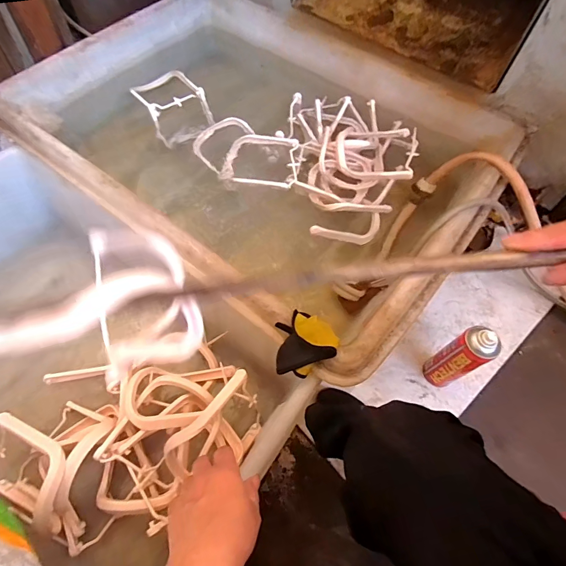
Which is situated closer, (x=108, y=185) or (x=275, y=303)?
(x=275, y=303)

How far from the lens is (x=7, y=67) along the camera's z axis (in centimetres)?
102.6

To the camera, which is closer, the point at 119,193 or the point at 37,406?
the point at 119,193

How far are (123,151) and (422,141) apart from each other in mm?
871

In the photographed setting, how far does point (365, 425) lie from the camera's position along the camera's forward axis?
1.183 feet

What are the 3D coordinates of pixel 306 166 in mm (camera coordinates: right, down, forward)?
(58, -297, 937)

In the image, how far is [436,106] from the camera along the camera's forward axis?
3.350 ft

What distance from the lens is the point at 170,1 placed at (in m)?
1.110

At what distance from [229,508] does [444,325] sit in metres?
0.753

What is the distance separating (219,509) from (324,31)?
1.244 m

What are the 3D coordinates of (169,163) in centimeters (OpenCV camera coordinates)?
(-30.6, -32.1, 97.6)

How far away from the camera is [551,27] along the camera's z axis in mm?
813

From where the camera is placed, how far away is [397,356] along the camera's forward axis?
0.862 m

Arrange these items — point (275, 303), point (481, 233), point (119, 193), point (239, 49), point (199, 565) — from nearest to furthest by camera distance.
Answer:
point (199, 565)
point (275, 303)
point (119, 193)
point (481, 233)
point (239, 49)

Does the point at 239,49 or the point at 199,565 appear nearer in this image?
the point at 199,565

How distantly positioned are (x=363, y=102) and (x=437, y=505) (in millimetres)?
1059

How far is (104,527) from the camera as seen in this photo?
2.203ft

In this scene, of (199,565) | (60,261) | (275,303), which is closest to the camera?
(199,565)

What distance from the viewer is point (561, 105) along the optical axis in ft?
2.950

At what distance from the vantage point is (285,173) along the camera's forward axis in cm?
100.8

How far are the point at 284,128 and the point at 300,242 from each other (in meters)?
0.407

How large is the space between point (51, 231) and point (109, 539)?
761mm

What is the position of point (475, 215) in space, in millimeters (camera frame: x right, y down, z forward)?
(407, -144, 794)
